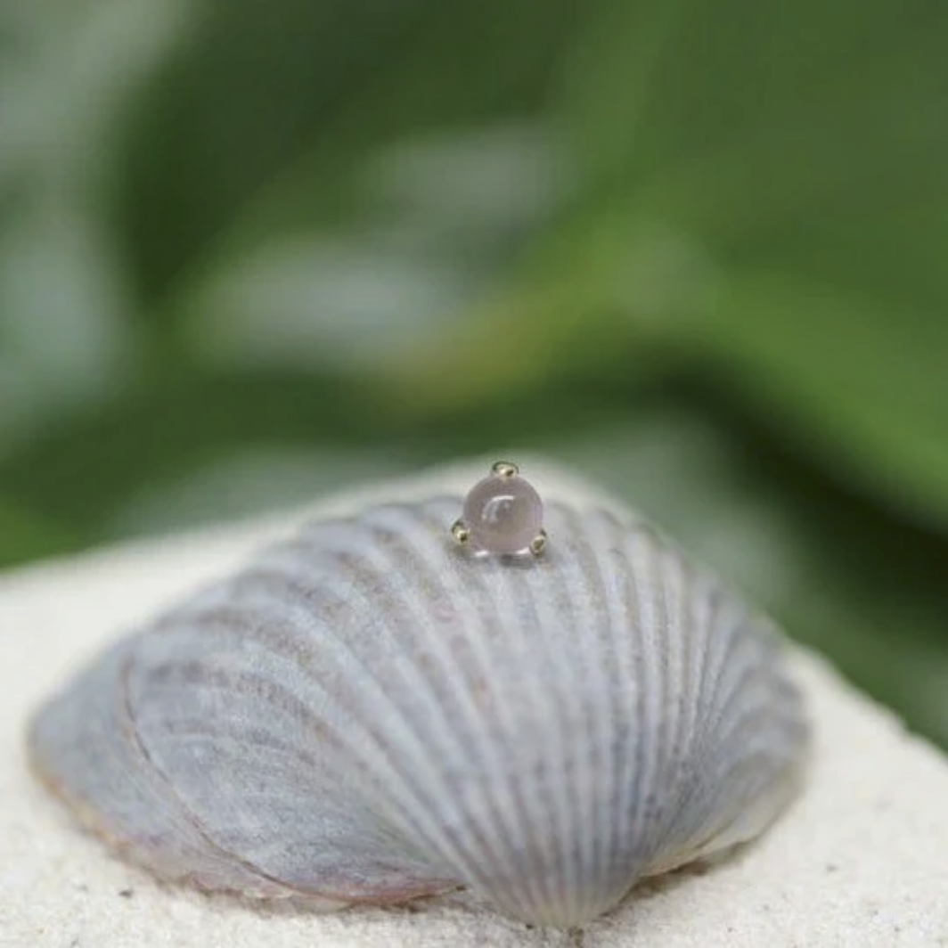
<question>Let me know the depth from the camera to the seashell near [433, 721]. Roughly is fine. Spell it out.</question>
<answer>one hundred ten millimetres</answer>
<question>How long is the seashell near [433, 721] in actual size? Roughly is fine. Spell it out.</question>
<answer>thirty-two millimetres</answer>
